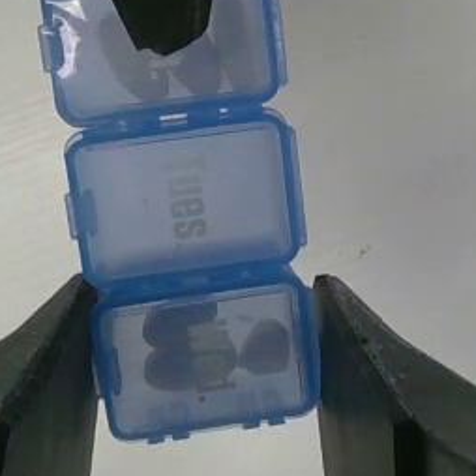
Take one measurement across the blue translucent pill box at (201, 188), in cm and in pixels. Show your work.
True size ≈ 4.0 cm
Endpoints: (66, 205), (299, 176)
Size in the image = √((299 − 66)² + (205 − 176)²) = 235 px
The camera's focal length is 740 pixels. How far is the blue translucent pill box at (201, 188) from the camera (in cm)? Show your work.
Distance from the camera = focal length × true size / size in the image = 740 × 4.0 / 235 = 12.6 cm
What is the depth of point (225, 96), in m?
0.123
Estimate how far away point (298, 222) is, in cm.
12.8
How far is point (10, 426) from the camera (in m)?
0.076
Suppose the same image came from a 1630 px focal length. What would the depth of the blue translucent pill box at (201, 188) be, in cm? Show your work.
Distance from the camera = focal length × true size / size in the image = 1630 × 4.0 / 235 = 27.7 cm
